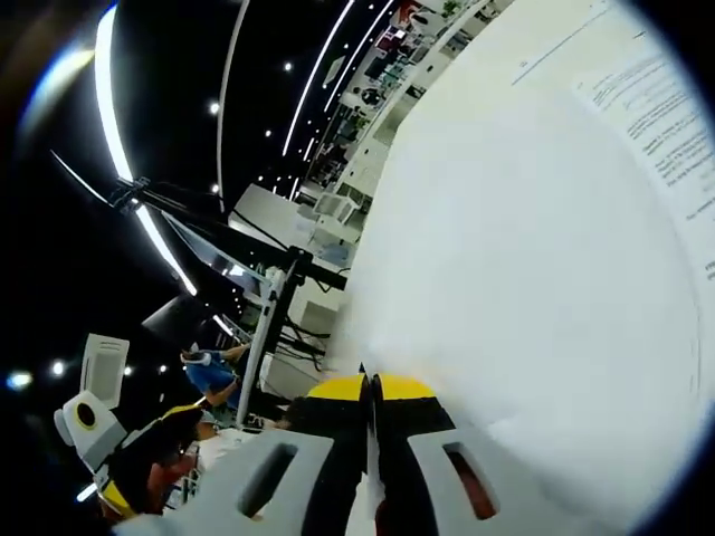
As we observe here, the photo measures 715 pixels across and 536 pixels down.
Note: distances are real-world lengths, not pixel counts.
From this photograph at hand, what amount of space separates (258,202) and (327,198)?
2048mm

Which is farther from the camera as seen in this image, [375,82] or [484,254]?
[375,82]

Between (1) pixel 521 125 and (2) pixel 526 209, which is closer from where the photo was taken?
(2) pixel 526 209

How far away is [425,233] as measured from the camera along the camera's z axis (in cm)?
25.8

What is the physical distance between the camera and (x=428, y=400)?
3.20 inches

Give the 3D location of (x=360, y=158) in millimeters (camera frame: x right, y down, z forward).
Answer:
(-68, -1256, 2364)

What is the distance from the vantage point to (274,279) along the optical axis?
0.356 meters

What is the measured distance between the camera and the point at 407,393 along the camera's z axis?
0.087 m

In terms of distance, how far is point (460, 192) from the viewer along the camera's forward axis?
0.713 ft

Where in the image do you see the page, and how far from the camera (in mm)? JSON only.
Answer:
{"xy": [536, 256], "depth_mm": 107}

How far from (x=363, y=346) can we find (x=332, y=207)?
10.126 ft

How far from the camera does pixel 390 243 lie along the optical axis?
0.350 metres

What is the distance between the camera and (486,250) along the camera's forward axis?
152 mm

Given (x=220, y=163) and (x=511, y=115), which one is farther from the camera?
(x=220, y=163)

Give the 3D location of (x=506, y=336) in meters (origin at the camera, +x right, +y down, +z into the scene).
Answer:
(0.075, 0.034, 0.107)

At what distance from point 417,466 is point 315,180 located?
5.381m

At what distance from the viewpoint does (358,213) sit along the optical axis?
10.689 ft

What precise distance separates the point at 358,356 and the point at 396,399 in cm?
20.5
